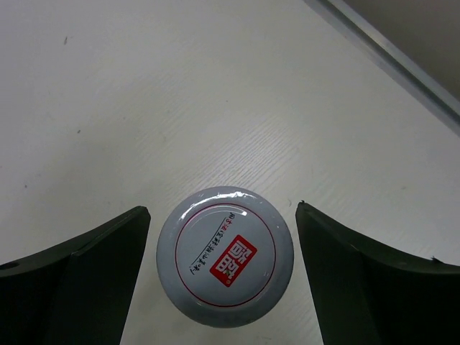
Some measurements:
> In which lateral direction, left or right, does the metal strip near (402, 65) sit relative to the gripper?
right
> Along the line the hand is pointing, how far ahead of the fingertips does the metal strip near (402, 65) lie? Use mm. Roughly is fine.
154 mm
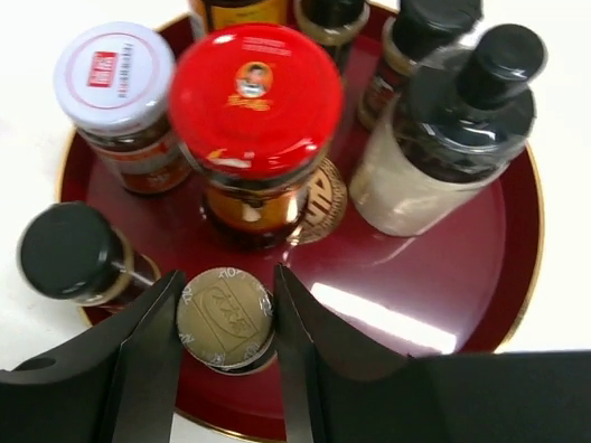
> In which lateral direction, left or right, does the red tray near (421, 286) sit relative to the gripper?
right
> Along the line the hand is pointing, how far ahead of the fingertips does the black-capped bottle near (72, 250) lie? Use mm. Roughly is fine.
26 mm
